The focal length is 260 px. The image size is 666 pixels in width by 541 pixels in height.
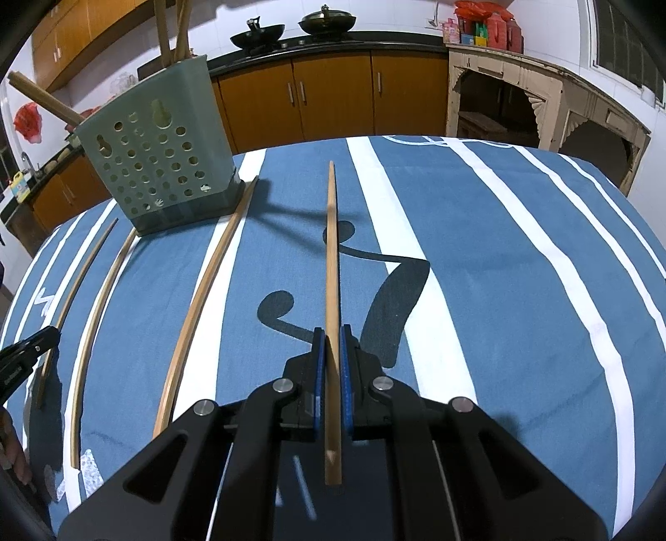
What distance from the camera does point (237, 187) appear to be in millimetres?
229

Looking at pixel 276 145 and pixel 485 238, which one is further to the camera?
pixel 276 145

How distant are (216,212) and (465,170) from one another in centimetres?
25.8

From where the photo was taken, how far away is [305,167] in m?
0.260

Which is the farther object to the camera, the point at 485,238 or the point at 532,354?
the point at 485,238

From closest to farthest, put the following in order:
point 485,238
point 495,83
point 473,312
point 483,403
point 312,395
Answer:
point 312,395 < point 483,403 < point 473,312 < point 485,238 < point 495,83

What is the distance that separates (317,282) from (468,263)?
10.1cm

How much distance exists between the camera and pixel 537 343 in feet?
0.366

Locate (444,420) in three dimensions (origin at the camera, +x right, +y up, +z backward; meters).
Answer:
(0.033, -0.044, -0.061)

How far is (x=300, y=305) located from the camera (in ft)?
0.487

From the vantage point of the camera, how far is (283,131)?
1.208 metres

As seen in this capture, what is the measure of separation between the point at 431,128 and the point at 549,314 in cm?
144.1

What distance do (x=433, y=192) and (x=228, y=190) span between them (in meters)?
0.185

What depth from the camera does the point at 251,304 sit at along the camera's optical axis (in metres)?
0.152

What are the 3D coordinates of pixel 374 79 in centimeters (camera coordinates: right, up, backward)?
(20.7, 94.6, -100.8)

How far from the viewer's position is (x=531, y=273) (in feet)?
0.474

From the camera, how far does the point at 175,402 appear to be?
11.1 centimetres

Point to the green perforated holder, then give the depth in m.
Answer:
(162, 158), 0.164 m
